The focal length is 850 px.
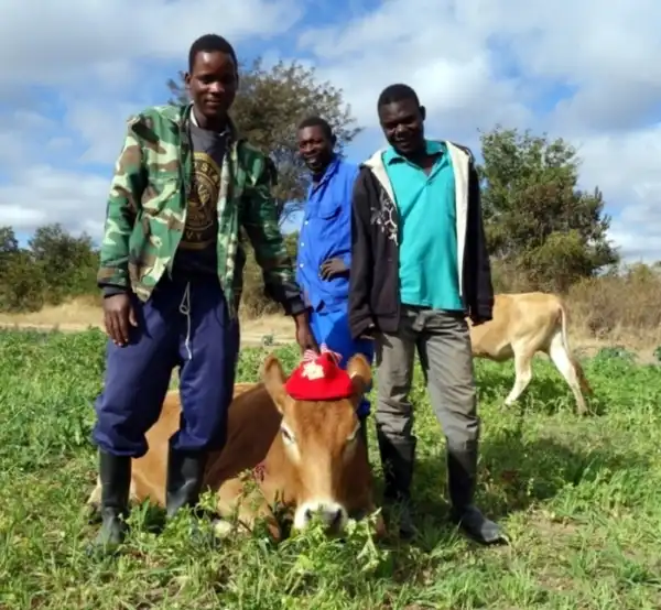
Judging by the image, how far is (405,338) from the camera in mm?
4309

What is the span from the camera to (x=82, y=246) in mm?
43781

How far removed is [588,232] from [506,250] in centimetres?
237

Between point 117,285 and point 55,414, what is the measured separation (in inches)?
117

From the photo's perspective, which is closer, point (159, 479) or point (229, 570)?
point (229, 570)

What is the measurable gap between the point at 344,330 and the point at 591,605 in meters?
1.83

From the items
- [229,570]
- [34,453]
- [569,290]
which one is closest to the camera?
[229,570]

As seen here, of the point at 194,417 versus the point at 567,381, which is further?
the point at 567,381

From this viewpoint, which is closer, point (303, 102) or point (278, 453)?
point (278, 453)

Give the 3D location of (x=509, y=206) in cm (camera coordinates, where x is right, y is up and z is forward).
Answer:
(516, 284, 2444)

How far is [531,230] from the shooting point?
24.1 metres

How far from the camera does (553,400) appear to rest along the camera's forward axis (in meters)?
8.29

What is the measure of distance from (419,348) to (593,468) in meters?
1.64

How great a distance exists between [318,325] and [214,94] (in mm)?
1507

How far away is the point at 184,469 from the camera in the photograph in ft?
12.4

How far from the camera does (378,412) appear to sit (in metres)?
4.40

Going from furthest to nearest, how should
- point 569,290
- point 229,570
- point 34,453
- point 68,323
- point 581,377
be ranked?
point 68,323 → point 569,290 → point 581,377 → point 34,453 → point 229,570

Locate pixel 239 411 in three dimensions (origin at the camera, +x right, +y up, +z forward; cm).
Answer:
(-48, -57, 451)

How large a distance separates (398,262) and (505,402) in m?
4.04

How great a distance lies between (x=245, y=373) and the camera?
8859 millimetres

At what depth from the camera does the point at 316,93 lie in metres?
30.3

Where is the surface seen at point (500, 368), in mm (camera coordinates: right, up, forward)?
(2183, -812, 10867)

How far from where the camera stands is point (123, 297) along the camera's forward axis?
347 centimetres
